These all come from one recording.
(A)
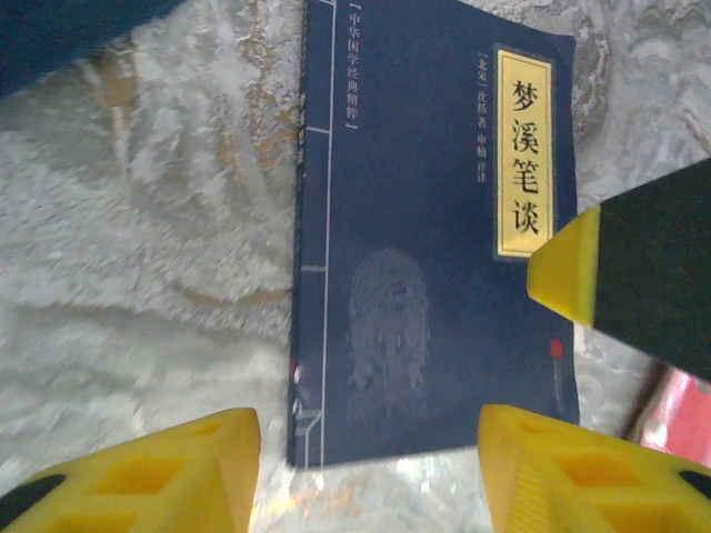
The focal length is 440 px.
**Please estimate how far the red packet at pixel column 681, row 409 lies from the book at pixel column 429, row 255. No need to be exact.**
around 184 millimetres

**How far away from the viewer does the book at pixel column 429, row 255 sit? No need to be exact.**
around 165 millimetres

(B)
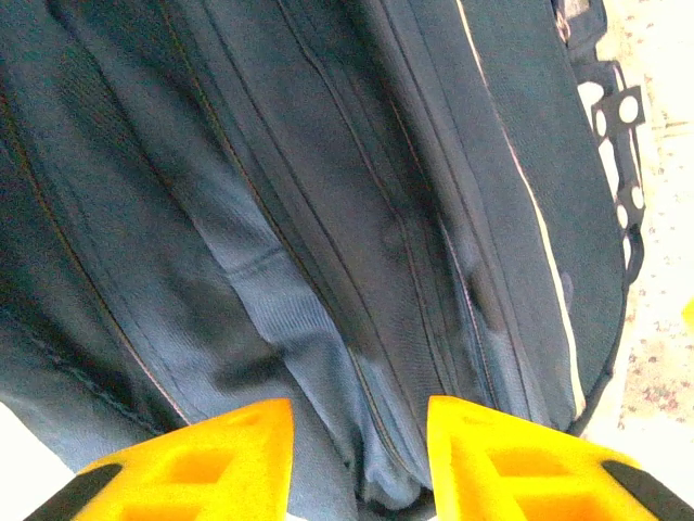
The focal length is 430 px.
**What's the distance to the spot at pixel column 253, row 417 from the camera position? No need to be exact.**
around 80 millimetres

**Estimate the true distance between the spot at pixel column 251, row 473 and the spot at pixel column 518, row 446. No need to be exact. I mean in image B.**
around 44 millimetres

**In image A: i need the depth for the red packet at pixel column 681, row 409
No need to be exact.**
around 234 millimetres

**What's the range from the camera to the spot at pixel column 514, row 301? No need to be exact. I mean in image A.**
around 180 millimetres

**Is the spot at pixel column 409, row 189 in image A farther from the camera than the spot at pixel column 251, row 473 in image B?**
yes

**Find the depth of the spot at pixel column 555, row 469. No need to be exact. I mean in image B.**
around 66 millimetres

